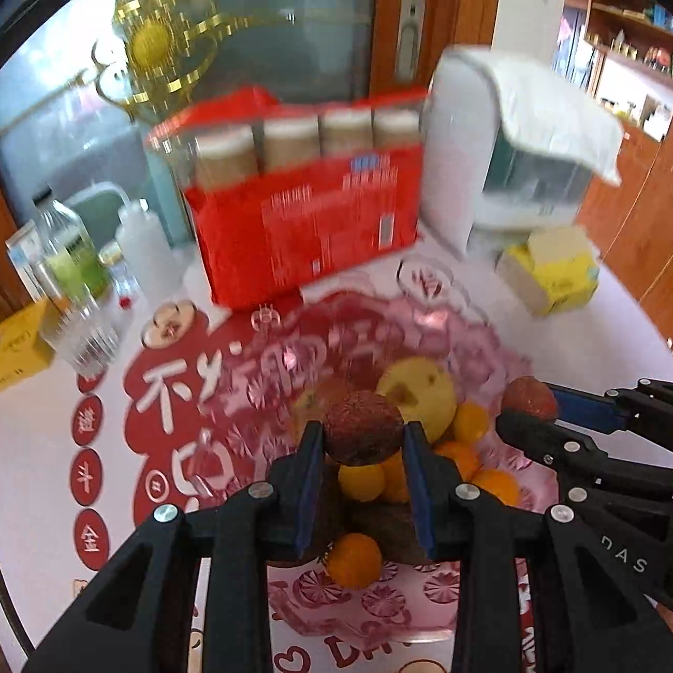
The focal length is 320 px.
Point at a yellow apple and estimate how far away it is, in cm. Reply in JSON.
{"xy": [420, 391], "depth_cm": 22.9}
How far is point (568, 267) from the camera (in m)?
0.350
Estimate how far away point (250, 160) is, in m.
0.238
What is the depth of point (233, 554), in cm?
5.4
